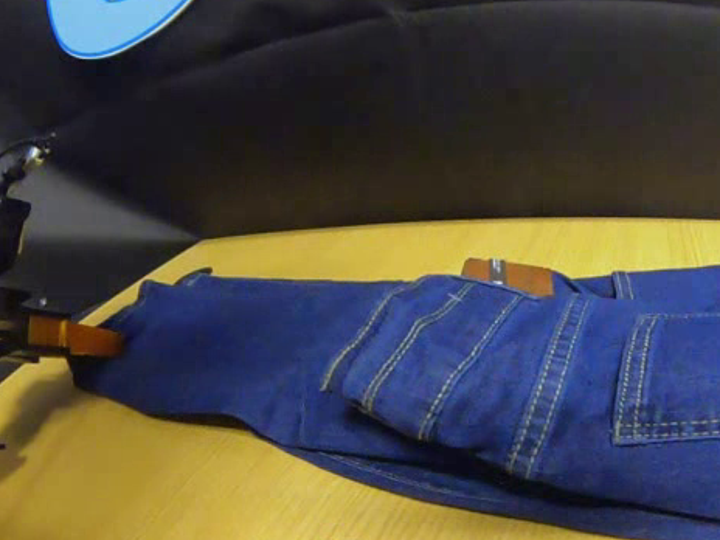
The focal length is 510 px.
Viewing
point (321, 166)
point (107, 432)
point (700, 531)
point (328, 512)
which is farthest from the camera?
point (321, 166)

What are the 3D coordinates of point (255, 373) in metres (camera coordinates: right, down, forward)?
(-0.072, 0.076, 0.325)

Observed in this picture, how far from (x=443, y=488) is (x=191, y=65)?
0.514m

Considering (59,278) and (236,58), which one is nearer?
(236,58)

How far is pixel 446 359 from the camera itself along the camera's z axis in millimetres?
226

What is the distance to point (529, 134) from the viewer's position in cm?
41.7

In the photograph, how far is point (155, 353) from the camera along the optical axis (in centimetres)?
39.5

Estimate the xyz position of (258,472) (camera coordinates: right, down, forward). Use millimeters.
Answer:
(-62, 125, 257)

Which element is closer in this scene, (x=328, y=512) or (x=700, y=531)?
(x=700, y=531)

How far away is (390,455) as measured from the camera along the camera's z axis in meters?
0.230

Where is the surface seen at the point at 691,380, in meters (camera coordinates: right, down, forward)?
(0.140, 0.050, 0.172)

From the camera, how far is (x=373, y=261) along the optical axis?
19.11 inches

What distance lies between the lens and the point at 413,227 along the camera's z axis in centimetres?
53.7

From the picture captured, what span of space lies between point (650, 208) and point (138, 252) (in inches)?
26.77

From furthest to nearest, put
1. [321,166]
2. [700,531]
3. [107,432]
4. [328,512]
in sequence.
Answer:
[321,166] > [107,432] > [328,512] > [700,531]

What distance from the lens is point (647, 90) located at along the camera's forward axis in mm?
340

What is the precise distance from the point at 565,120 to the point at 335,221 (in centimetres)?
29.1

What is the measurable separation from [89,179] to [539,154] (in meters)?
0.619

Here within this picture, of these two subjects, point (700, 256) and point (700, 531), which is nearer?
point (700, 531)

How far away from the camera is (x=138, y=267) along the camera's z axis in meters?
0.721

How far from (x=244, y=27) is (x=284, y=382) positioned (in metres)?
0.383

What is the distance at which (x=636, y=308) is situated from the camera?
0.241 meters

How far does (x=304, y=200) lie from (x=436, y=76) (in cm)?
23.2
